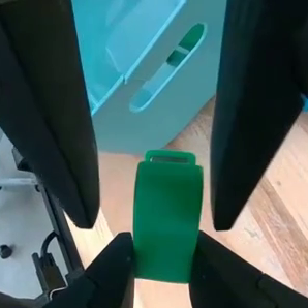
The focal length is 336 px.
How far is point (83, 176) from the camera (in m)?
0.088
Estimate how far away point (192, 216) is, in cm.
9.0
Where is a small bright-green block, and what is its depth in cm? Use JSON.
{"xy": [164, 222], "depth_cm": 9.2}
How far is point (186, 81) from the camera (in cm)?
21.4
